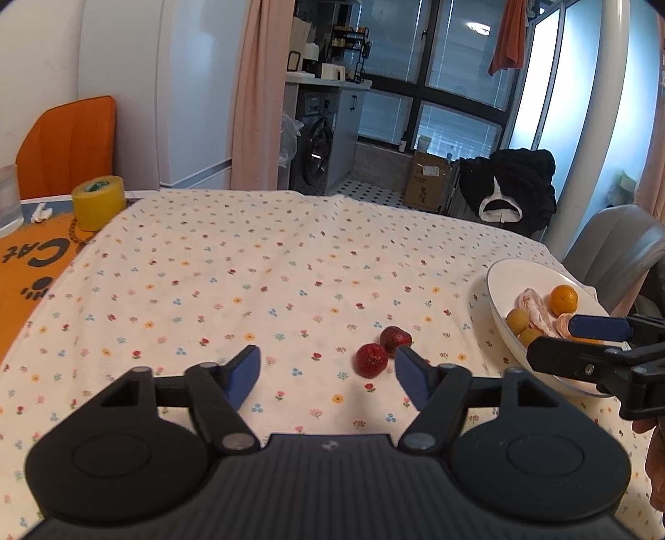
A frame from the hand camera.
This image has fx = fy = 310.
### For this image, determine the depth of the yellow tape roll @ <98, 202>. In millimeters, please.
around 303 millimeters

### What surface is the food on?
A table with a flowered cloth.

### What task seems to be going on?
Grippers seem to be picking up or sorting fruit.

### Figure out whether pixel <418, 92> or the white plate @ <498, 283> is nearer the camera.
the white plate @ <498, 283>

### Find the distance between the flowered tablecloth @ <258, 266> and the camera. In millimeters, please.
around 303 millimeters

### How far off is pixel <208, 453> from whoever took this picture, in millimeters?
around 53 millimeters

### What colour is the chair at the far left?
The chair at the far left is orange.

